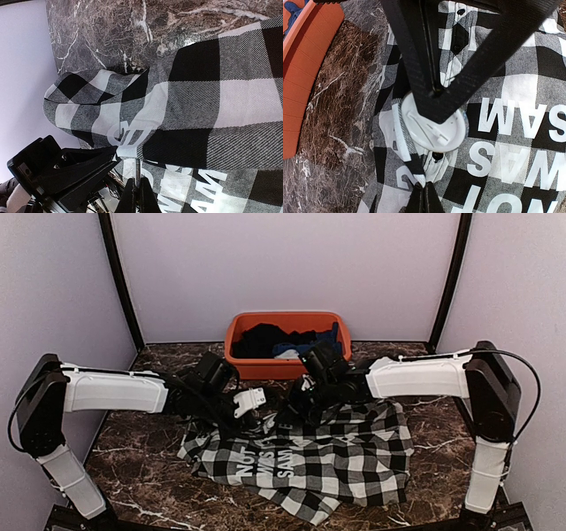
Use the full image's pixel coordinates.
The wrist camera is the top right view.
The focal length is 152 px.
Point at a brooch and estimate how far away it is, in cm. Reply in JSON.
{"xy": [438, 132], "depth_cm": 8.4}
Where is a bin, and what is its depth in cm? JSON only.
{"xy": [305, 66], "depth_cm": 19.7}
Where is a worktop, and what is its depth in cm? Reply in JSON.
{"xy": [336, 89], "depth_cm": 22.4}
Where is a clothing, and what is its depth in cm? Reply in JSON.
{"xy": [530, 89], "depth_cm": 12.5}
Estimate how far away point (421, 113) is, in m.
0.079
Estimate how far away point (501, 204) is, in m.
0.108
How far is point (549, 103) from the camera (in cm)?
11.4
